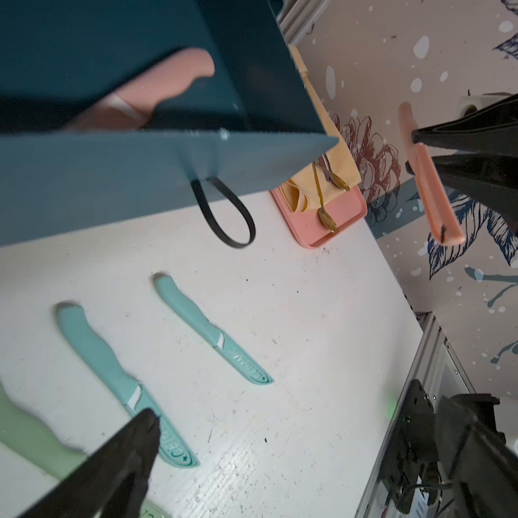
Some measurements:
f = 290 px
the beige cloth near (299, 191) forward offset from fingertips along the gripper's pointing direction - 0.410 m
the knife near (83, 340) lateral displacement relative to the gripper - left 0.175 m
